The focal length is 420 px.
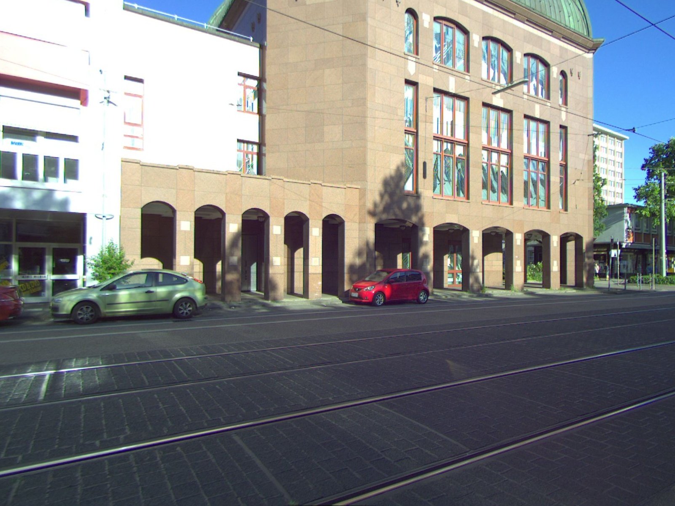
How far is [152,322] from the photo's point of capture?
1306 cm

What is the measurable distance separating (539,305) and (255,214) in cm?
1221

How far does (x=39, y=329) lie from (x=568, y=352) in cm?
1319

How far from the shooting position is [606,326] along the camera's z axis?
1011 cm

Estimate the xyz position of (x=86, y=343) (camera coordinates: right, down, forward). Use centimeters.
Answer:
(-569, 197, 933)

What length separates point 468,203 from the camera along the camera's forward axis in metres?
23.0

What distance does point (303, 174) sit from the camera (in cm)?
1965

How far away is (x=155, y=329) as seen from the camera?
11671 mm

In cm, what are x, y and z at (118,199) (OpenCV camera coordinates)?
(-743, -175, 1402)

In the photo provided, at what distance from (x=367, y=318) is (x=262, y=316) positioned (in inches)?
147

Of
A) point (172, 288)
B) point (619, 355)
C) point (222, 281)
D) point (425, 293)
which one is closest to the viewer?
point (619, 355)

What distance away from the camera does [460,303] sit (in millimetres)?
17951

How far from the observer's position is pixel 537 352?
285 inches

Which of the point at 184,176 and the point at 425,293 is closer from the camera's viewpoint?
the point at 184,176

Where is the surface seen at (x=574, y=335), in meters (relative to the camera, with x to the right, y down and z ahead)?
(5.03, 1.68, 8.87)

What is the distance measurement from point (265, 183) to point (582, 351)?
1267cm

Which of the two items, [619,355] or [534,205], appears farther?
[534,205]

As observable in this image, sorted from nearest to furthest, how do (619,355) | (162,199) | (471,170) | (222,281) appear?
(619,355) → (162,199) → (222,281) → (471,170)

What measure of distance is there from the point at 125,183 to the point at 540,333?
13311 millimetres

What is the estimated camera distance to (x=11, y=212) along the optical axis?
12.5 m

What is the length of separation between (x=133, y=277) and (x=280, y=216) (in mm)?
5941

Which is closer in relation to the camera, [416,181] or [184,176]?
[184,176]

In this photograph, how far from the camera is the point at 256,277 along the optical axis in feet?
69.7
